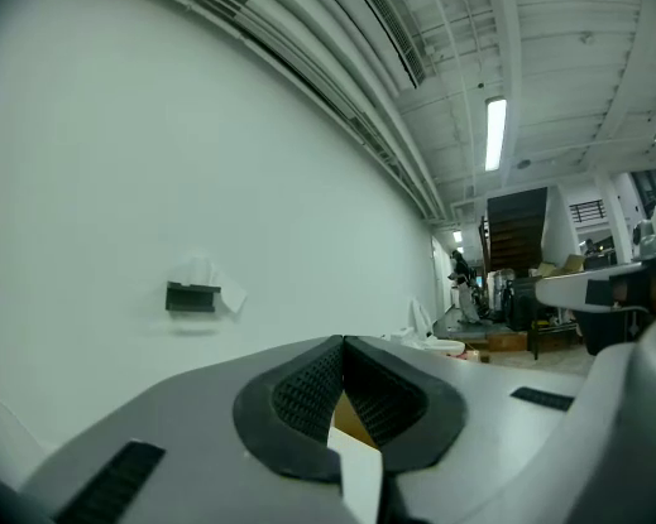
<question>Assess if the surface at <315, 162> is at a larger distance from the camera than the surface at <252, 206>. (yes/no)</question>
<answer>Yes</answer>
<question>Can you tell me which is farther away, the surface at <258, 77> or the surface at <397, 163>?</question>
<answer>surface at <397, 163></answer>
<question>Work out whether the surface at <479, 129> or the surface at <317, 330> is the more distant one.</question>
<answer>surface at <479, 129></answer>
<question>Guess how far the surface at <454, 92> is from the lens. Answer in feet.</question>
<answer>4.0</answer>
<question>What distance is there between the surface at <479, 129> and the surface at <397, 163> (feet)?</question>
<answer>3.7</answer>
